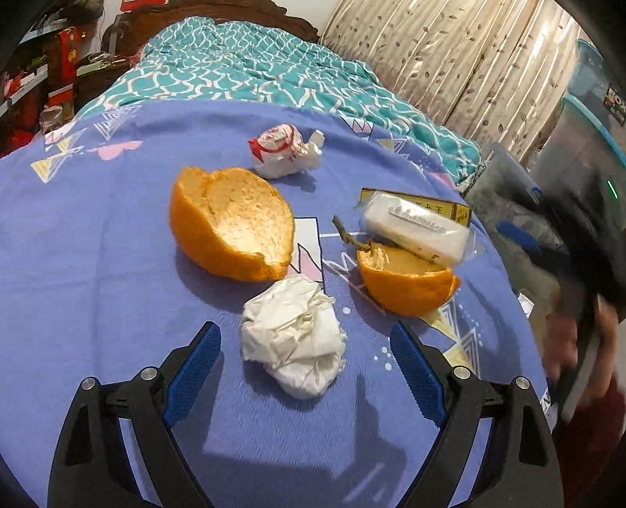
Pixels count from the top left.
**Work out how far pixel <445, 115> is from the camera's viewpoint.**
Roughly 39.3 inches from the viewpoint.

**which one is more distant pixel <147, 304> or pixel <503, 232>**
The more distant is pixel <503, 232>.

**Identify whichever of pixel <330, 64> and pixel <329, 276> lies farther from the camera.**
Farther: pixel <330, 64>

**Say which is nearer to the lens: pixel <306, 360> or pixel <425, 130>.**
Should be pixel <306, 360>.

